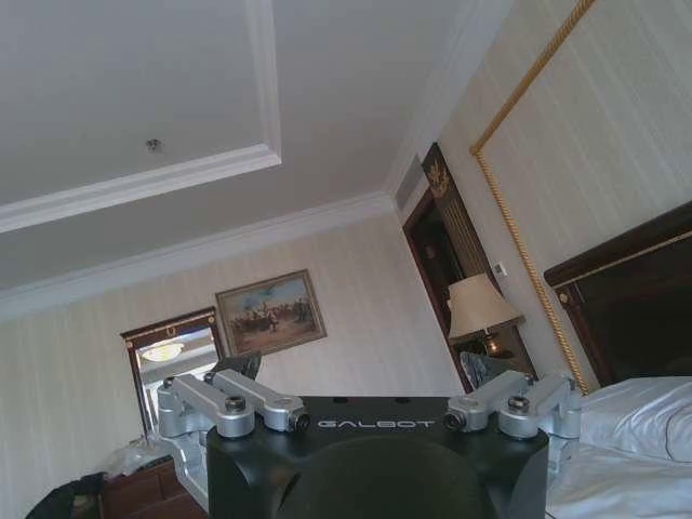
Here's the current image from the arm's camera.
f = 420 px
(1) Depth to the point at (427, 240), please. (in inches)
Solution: About 148.3 in.
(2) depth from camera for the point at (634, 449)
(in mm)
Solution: About 1181 mm.
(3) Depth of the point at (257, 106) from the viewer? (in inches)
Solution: About 96.8 in.
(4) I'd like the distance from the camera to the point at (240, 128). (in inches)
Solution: About 102.3 in.
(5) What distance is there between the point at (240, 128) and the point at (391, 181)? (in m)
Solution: About 1.561 m.
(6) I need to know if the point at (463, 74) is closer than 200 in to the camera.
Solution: Yes.
